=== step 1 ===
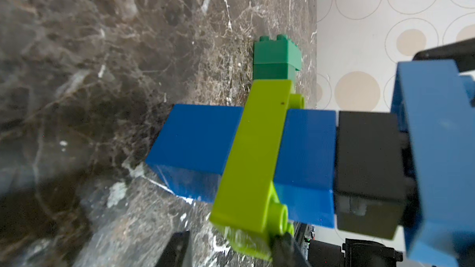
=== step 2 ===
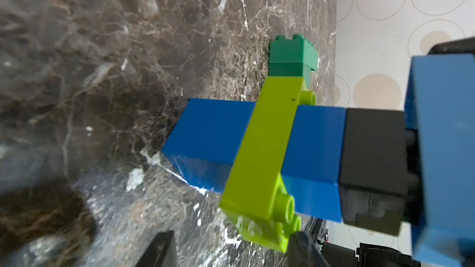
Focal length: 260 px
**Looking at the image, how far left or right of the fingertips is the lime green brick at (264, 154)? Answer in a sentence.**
I need to move sideways to line up with the lime green brick at (264, 154), and the move is 1.3 centimetres right.

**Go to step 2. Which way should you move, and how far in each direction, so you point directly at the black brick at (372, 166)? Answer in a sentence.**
In the plane normal to the approach direction, the tool must move to align with the black brick at (372, 166) by 4.6 centimetres right and 3.0 centimetres up.

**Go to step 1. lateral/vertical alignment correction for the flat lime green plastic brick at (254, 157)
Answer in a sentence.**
To line the gripper up with the flat lime green plastic brick at (254, 157), it should move 0.9 centimetres right and 2.4 centimetres up.

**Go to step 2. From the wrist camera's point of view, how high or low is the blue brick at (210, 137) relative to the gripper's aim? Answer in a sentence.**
According to the wrist camera, the blue brick at (210, 137) sits relative to the claw's center line at 1.9 centimetres up.

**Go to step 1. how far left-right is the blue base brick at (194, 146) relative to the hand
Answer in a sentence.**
Laterally, the blue base brick at (194, 146) lies away from the gripper tips by 1.5 centimetres left.

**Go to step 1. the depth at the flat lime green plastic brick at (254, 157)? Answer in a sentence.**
The flat lime green plastic brick at (254, 157) appears at a camera distance of 9.9 centimetres.

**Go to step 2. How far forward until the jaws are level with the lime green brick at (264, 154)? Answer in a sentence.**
The approach-axis offset between the TCP and the lime green brick at (264, 154) is 1.8 centimetres.

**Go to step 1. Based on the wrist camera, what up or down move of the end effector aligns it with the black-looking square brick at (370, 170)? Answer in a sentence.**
To line the gripper up with the black-looking square brick at (370, 170) in its own frame, it must move 3.0 centimetres up.

